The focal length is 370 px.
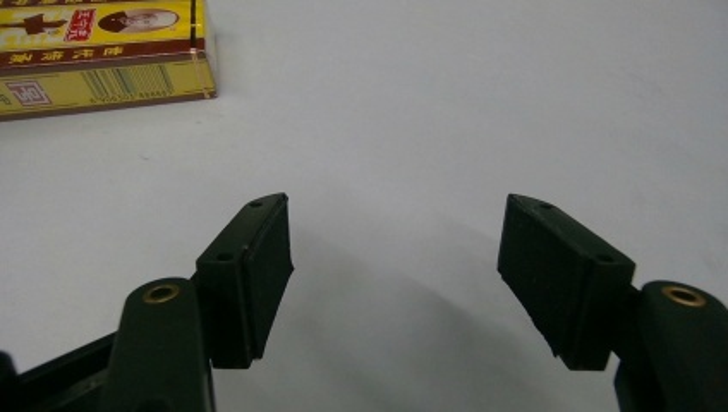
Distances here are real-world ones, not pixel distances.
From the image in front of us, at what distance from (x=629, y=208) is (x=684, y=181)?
0.113 ft

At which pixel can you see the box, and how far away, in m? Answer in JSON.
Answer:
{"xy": [98, 55], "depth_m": 0.147}

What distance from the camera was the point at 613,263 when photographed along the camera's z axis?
0.063 meters

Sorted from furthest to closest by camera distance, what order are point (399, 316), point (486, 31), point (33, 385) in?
point (486, 31) → point (399, 316) → point (33, 385)

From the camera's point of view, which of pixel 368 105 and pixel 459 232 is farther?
pixel 368 105

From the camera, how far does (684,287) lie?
62 mm

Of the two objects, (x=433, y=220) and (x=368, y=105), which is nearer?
(x=433, y=220)

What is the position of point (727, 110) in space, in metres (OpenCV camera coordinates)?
(0.183, -0.048, 0.187)

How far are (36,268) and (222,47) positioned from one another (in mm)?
134

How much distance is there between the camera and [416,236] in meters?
0.132

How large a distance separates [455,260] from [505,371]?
0.121 feet

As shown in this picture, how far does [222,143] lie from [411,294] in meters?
0.098

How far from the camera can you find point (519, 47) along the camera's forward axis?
8.36 inches

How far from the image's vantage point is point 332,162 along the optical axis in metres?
0.151

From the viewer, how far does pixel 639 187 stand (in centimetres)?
15.2

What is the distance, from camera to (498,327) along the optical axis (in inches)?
4.48

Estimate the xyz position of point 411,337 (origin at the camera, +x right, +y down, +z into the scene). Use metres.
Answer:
(0.014, 0.039, 0.110)

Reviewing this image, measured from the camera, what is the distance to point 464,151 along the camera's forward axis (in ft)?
0.521
